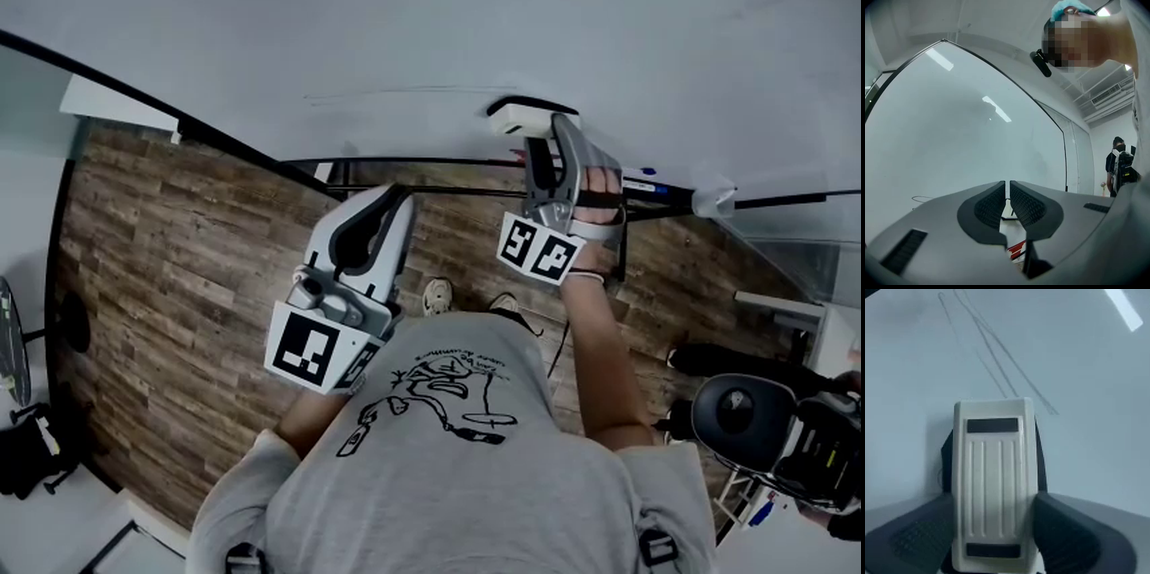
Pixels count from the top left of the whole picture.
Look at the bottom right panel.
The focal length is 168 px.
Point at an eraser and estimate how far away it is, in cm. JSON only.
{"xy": [991, 485], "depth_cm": 9.3}
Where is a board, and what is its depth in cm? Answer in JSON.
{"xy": [1133, 420], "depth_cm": 11.5}
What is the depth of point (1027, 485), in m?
0.091
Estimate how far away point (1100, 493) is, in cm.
10.4
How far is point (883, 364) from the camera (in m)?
0.197
